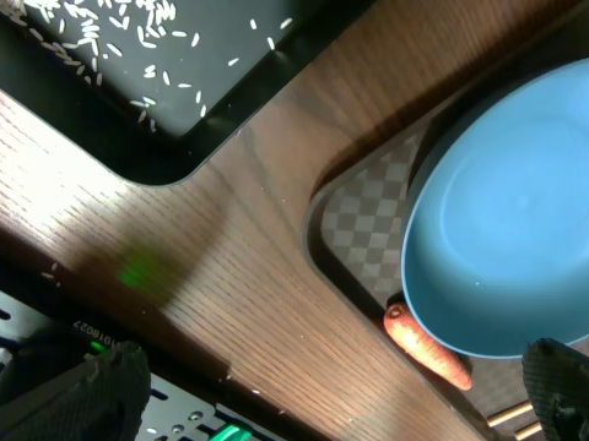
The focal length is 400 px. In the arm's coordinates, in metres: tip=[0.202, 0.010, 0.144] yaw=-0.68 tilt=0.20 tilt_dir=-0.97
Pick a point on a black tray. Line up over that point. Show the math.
Black tray: pixel (153, 158)
Spot straight below the gripper: (280, 150)
Error right in the picture ≈ -0.064 m
Error up in the picture ≈ 0.005 m
Picture right, in the arm's axes = (cos(yaw), sin(yaw)) = (cos(-0.68), sin(-0.68)) = (0.778, -0.629)
Picture up, in the arm's axes = (-sin(yaw), cos(yaw)) = (0.629, 0.778)
Move = error right × picture right + error up × picture up = -0.064 × (0.778, -0.629) + 0.005 × (0.629, 0.778) = (-0.047, 0.044) m
Goal = tip + move = (0.202, 0.010) + (-0.047, 0.044) = (0.155, 0.054) m
Length of the move = √((-0.047)² + 0.044²) = 0.064 m
Lined up before the move (within 0.02 m)? 0.064 ≥ 0.02, so no
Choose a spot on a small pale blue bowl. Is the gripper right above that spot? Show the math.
Small pale blue bowl: pixel (566, 203)
Spot straight below the gripper: (280, 150)
Error right in the picture ≈ 0.194 m
Error up in the picture ≈ -0.045 m
Picture right, in the arm's axes = (cos(yaw), sin(yaw)) = (cos(-0.68), sin(-0.68)) = (0.778, -0.629)
Picture up, in the arm's axes = (-sin(yaw), cos(yaw)) = (0.629, 0.778)
Move = error right × picture right + error up × picture up = 0.194 × (0.778, -0.629) + (-0.045) × (0.629, 0.778) = (0.123, -0.157) m
Goal = tip + move = (0.202, 0.010) + (0.123, -0.157) = (0.325, -0.147) m
Length of the move = √(0.123² + (-0.157)²) = 0.199 m
Lined up (within 0.02 m)? 0.199 ≥ 0.02, so no
